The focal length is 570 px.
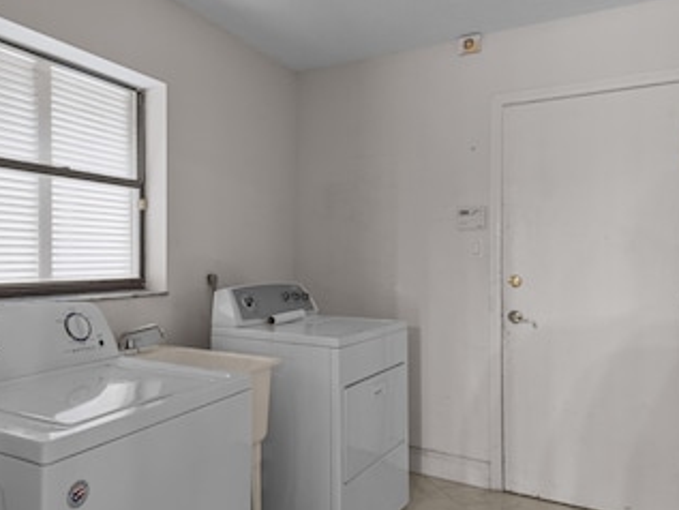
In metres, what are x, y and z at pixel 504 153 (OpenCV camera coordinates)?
(0.80, -0.51, 3.11)

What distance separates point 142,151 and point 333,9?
1109 millimetres

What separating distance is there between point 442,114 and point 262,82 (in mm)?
1009

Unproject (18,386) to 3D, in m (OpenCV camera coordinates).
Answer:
(-0.84, 0.34, 1.37)

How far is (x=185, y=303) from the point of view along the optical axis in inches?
103

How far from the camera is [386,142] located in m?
3.37

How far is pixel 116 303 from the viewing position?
7.37 ft

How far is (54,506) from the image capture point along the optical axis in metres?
0.95

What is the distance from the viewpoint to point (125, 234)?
8.23 feet

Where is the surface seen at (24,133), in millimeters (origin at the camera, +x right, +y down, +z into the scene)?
(-1201, -457, 2045)

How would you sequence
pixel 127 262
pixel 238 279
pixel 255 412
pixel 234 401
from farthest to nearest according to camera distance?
pixel 238 279
pixel 127 262
pixel 255 412
pixel 234 401

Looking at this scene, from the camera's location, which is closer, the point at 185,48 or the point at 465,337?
the point at 185,48

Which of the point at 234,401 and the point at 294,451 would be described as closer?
the point at 234,401

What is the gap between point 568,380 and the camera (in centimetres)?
296

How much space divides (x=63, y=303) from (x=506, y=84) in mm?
2437

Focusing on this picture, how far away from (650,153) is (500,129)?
0.66 metres

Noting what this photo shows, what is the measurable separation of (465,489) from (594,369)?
0.89m

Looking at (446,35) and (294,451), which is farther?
(446,35)

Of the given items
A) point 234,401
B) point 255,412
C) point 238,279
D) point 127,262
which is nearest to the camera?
point 234,401

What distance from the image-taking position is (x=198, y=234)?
2704 millimetres

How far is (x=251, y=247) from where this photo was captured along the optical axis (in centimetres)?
311

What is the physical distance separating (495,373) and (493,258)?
599mm

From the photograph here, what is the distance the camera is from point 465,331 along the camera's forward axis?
3.15 meters
